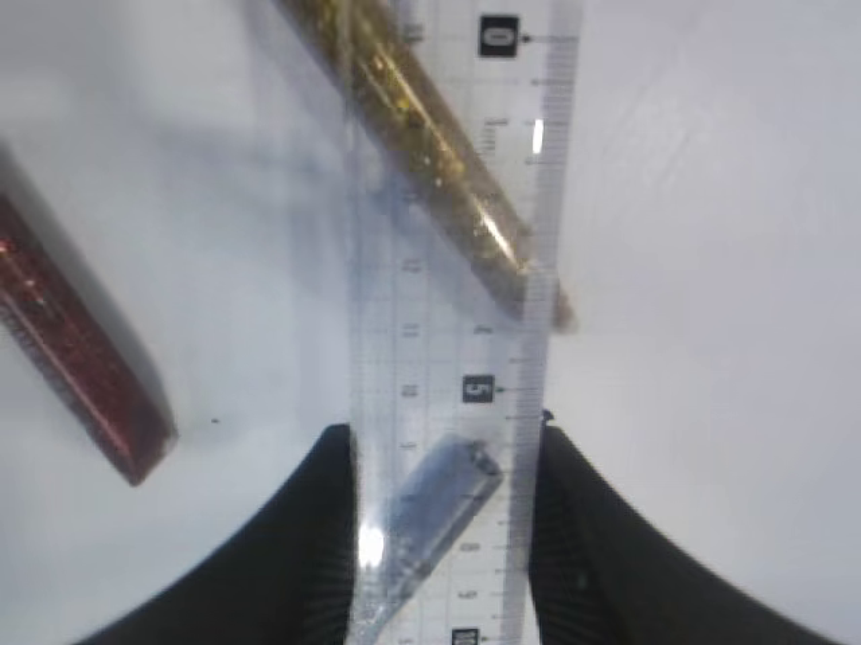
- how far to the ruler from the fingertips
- 2.3 cm
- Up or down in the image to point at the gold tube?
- Up
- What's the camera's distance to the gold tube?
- 9.5 cm
